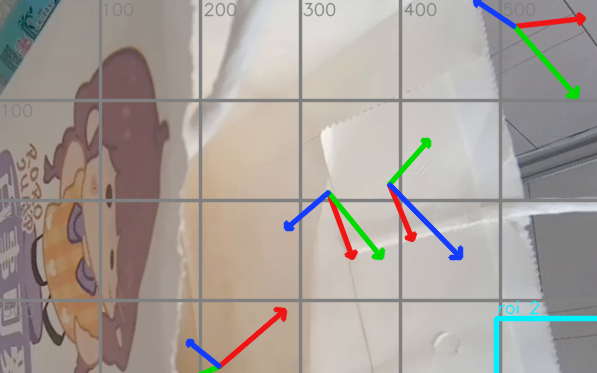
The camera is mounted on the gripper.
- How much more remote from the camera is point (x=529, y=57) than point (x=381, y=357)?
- 21.3 in.
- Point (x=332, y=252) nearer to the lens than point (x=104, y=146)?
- No.
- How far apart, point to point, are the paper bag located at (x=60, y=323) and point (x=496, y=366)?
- 6.0 in.
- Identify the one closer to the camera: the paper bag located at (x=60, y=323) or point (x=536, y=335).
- The paper bag located at (x=60, y=323).
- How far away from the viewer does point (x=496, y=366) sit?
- 7.7 in.
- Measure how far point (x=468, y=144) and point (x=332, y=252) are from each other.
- 2.6 in.
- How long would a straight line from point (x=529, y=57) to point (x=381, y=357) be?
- 24.6 in.
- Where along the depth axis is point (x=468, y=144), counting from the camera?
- 8.4 in.
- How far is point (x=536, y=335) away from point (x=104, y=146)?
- 6.3 in.
